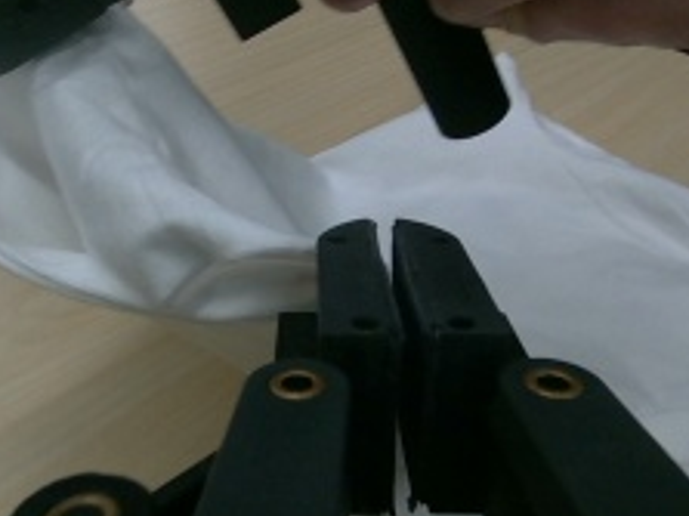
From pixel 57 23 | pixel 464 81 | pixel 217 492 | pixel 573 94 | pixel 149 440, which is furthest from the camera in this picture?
pixel 573 94

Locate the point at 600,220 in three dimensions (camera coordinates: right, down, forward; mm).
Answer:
(120, -18, 318)

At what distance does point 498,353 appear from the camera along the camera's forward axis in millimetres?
75

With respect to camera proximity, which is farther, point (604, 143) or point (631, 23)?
point (604, 143)

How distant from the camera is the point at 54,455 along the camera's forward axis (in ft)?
0.708

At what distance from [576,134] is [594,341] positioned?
147 millimetres

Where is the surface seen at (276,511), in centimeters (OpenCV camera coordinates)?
(-0.5, 2.0, 5.3)

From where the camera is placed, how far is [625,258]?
0.300m

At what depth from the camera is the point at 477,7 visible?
6.66 inches

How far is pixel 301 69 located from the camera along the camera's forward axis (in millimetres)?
422

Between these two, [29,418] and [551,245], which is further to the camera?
[551,245]

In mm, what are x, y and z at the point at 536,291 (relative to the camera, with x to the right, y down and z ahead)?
(79, 14, 282)

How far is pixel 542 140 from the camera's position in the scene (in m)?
0.355

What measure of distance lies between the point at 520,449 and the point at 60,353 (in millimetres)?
219

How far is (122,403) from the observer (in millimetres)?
232

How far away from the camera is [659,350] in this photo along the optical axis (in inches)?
10.29

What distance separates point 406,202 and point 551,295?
0.080 metres

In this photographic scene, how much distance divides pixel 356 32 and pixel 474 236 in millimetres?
227

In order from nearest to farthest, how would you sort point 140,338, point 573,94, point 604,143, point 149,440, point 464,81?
point 464,81
point 149,440
point 140,338
point 604,143
point 573,94

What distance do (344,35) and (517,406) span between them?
0.434 metres

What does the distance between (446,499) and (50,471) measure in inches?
6.84

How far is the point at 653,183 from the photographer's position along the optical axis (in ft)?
1.079

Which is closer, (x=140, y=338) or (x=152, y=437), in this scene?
(x=152, y=437)
